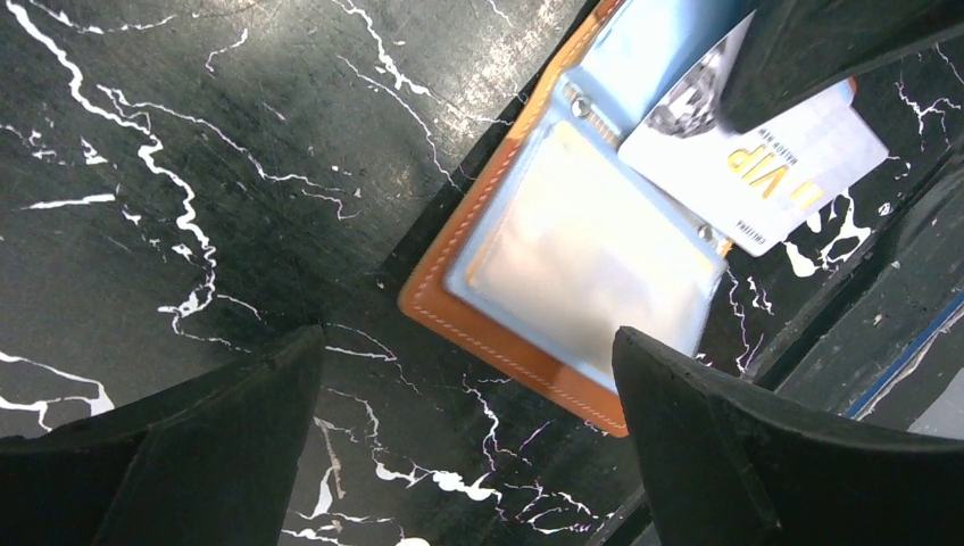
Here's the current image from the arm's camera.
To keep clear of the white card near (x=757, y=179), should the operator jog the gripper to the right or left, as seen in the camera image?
left
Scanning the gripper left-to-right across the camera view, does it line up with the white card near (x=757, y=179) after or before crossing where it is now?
after
